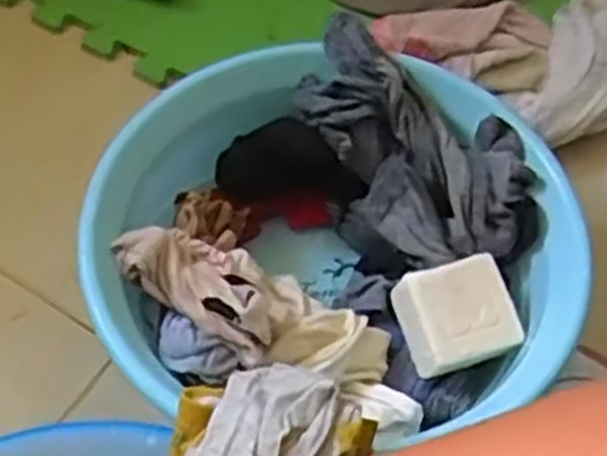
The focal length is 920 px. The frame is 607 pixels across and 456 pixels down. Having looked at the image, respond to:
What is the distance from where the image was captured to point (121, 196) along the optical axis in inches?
25.75

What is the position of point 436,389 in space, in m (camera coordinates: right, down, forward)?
(0.095, 0.115, 0.665)

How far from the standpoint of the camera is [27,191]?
0.82m

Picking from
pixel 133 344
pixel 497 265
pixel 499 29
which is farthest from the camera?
pixel 499 29

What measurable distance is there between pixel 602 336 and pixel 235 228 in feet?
0.98

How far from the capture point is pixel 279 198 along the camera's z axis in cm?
77.9

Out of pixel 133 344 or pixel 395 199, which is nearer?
pixel 133 344

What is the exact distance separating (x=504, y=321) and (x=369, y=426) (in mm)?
176

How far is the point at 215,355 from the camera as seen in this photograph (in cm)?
60.6

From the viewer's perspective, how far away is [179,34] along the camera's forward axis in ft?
2.90

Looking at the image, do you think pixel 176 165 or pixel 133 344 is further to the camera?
pixel 176 165

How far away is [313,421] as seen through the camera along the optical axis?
1.692 ft

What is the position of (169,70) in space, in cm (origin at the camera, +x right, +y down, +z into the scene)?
(-12.9, -15.2, 87.9)

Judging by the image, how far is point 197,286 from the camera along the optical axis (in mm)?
629

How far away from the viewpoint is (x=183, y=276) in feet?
2.06

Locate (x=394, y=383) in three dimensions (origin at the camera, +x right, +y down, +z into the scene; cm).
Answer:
(6.7, 11.5, 68.5)

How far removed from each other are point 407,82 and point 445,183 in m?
0.08

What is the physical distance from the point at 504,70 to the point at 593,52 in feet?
0.26

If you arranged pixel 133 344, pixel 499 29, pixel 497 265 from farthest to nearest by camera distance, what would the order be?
pixel 499 29
pixel 497 265
pixel 133 344

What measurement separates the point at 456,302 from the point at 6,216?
40.0cm

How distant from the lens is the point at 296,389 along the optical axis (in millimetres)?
524

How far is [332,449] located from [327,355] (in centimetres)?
13.0
